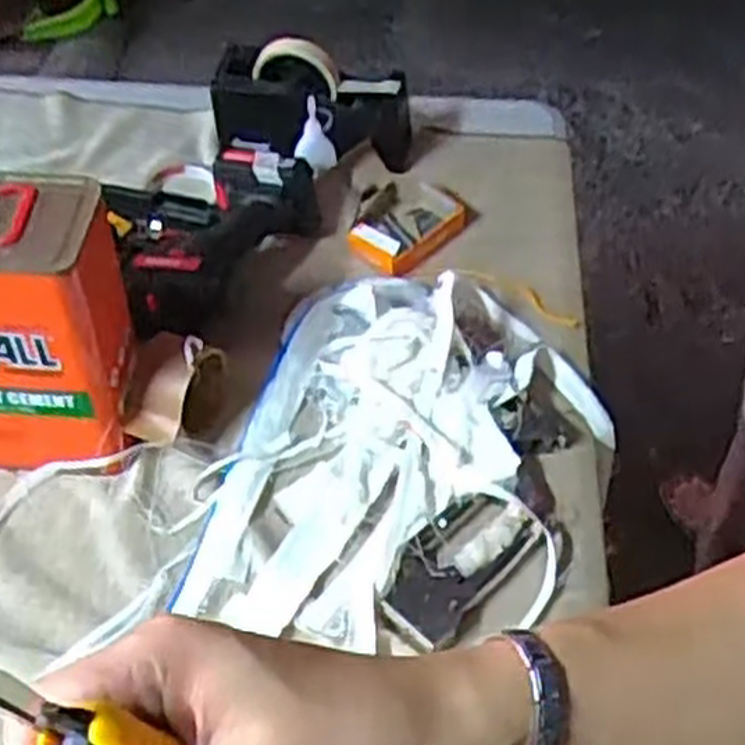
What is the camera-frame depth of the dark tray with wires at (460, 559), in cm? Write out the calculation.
Edge pixels: (517, 497), (396, 633)
Actual size parallel to the image plane: about 13.9 cm
Size in the image = sqrt((517 - 396)^2 + (633 - 497)^2) = 182 px
Focal length: about 1030 px
Distance from the camera = focal length * actual size / size in the image = 1030 * 13.9 / 182 = 78.7 cm
